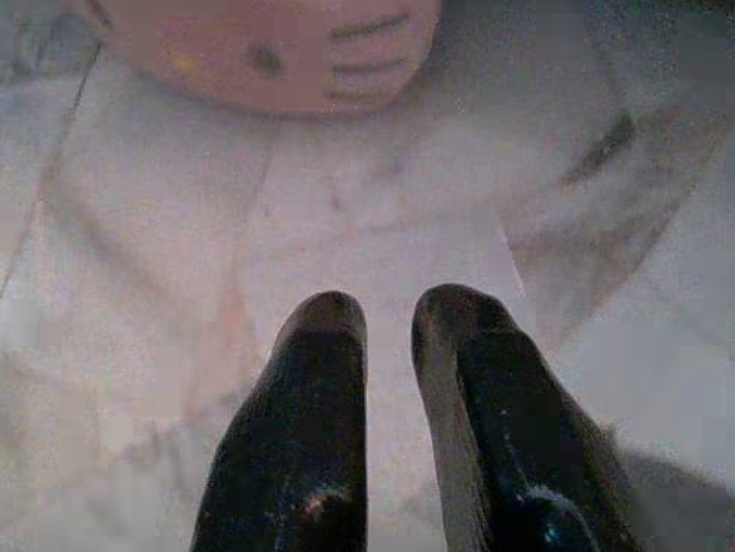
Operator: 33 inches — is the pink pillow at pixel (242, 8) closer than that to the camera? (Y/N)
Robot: Y
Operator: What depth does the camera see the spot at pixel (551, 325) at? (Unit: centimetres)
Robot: about 62.2 centimetres
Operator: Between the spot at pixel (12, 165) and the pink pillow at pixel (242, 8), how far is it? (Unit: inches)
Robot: about 17.6 inches
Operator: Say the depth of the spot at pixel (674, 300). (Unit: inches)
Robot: about 24.1 inches
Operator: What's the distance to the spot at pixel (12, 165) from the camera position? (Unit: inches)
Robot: about 29.6 inches
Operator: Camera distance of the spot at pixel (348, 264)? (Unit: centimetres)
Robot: about 65.9 centimetres
